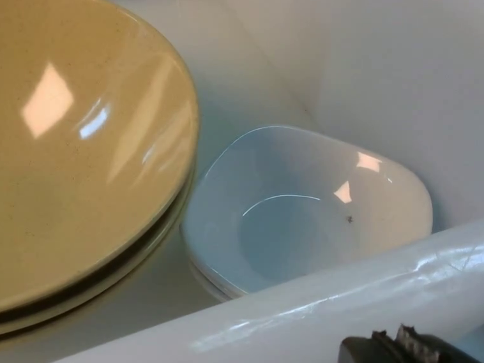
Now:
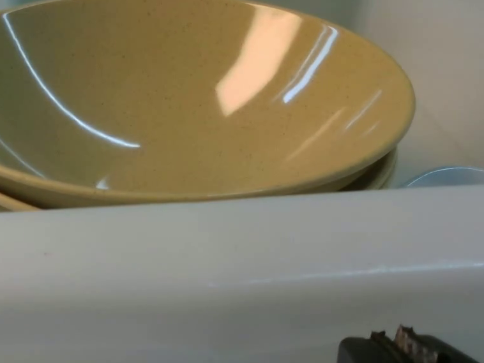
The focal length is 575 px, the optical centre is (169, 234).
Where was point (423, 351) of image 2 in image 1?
on the gripper
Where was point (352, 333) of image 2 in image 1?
on the gripper
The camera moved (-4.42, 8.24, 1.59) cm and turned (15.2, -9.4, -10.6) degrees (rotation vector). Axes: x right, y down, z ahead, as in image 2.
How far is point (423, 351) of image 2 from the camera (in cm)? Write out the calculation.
Match in image 1: it moves with the camera, so can't triangulate
Depth: about 10.5 cm
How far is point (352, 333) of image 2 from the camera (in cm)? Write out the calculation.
Match in image 1: it moves with the camera, so can't triangulate
Depth: about 12.2 cm
